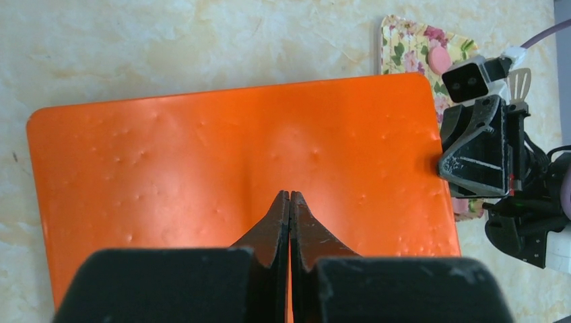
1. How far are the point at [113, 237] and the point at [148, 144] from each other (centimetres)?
7.3 centimetres
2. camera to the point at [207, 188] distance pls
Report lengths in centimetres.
22.2 centimetres
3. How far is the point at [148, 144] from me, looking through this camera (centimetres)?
21.8 centimetres
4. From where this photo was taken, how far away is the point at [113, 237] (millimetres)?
211 millimetres
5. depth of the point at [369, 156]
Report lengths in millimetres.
246 millimetres
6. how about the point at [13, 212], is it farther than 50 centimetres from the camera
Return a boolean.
False
